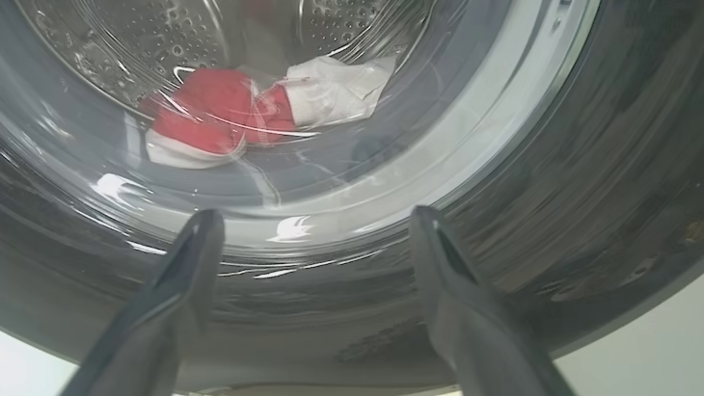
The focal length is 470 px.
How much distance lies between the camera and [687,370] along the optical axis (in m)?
0.659

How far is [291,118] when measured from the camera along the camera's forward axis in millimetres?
343

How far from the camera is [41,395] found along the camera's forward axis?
1.291 ft

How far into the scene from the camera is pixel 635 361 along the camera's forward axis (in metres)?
0.656
